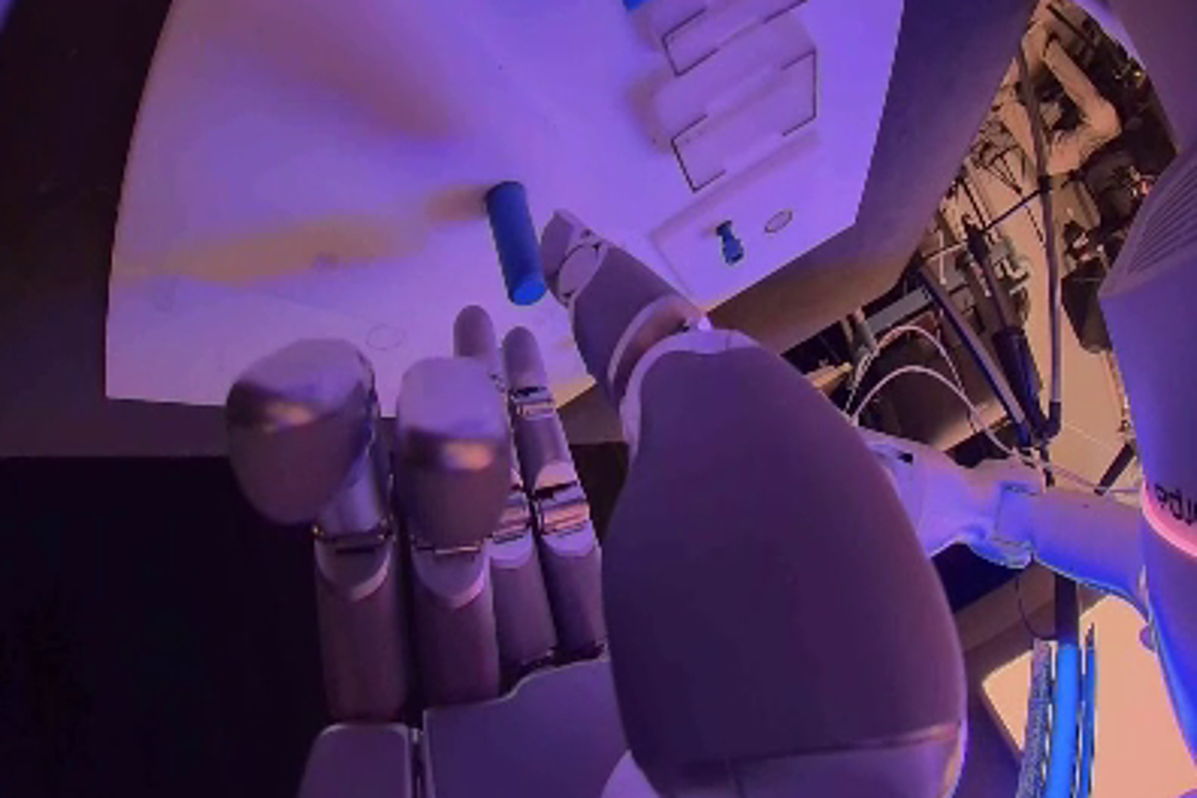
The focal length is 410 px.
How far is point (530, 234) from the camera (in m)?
0.137
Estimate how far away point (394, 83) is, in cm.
9.7
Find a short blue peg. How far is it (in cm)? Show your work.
Pixel: (518, 240)
Edges: (502, 182), (528, 303)
Size in pixels = sqrt((528 - 502)^2 + (303 - 182)^2) = 124 px
True size: about 4.1 cm
Distance from the camera = focal length * true size / size in pixels = 410 * 4.1 / 124 = 13.6 cm
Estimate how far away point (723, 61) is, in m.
0.124
